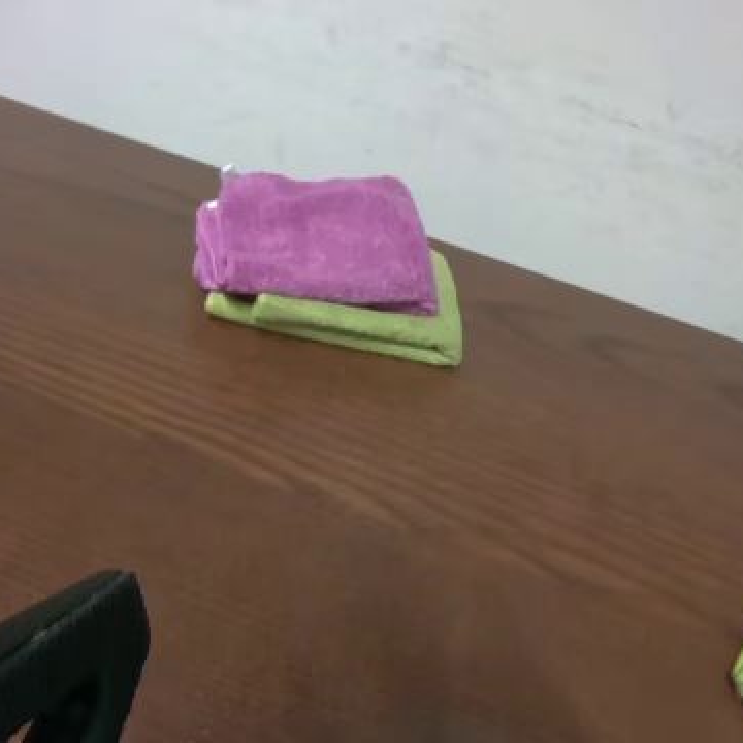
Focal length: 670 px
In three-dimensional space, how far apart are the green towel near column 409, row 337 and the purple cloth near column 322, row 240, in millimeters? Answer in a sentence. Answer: From the green towel near column 409, row 337 to the purple cloth near column 322, row 240 it is 87 millimeters.
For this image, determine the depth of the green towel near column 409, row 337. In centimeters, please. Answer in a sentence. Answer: The camera sees the green towel near column 409, row 337 at a depth of 44.0 centimeters.
